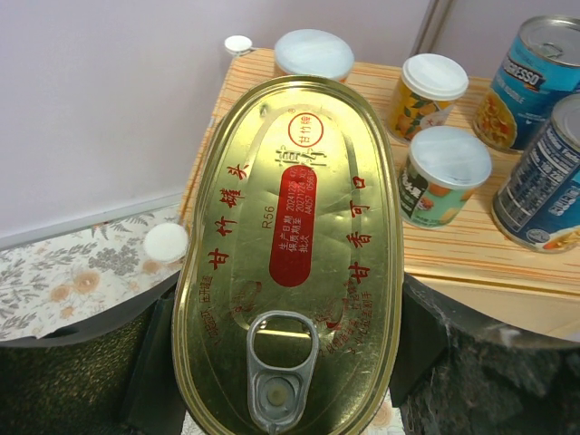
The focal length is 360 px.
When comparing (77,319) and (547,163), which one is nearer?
(547,163)

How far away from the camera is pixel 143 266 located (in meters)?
0.615

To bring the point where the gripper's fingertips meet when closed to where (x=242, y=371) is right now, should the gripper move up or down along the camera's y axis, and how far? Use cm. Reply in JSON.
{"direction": "down", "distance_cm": 2.2}

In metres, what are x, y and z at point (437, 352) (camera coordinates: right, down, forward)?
(0.033, 0.030, 0.082)

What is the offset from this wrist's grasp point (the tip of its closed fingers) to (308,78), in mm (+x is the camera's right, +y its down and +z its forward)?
(7, -80, 3)

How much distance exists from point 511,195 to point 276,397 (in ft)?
1.015

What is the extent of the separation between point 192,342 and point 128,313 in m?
0.019

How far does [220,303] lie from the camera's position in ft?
0.344

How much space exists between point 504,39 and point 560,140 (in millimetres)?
330

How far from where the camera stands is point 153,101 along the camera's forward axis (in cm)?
53.2

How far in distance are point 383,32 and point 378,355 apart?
0.621m

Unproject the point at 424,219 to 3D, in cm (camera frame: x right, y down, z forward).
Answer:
(11.9, -0.2, 32.2)

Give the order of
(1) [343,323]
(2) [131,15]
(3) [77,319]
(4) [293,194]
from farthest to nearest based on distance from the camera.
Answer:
(3) [77,319]
(2) [131,15]
(4) [293,194]
(1) [343,323]

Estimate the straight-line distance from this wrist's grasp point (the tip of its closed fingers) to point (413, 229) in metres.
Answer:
0.215

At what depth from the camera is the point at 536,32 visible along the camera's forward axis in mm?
341

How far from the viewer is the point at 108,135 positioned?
547 mm

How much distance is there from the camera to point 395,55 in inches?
25.31

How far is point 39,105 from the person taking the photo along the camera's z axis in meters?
0.473

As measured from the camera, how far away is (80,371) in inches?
2.28

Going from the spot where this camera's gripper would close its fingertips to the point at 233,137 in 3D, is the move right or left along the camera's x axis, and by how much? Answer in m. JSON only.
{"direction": "left", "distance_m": 0.022}

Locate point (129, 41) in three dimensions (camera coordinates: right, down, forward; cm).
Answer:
(-21.1, -23.2, 45.1)

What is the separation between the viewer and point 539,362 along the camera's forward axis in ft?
0.156

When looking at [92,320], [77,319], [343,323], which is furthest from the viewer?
[77,319]

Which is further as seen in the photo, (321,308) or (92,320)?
(321,308)

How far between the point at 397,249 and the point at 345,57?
0.895 feet

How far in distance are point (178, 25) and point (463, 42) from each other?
1.447ft
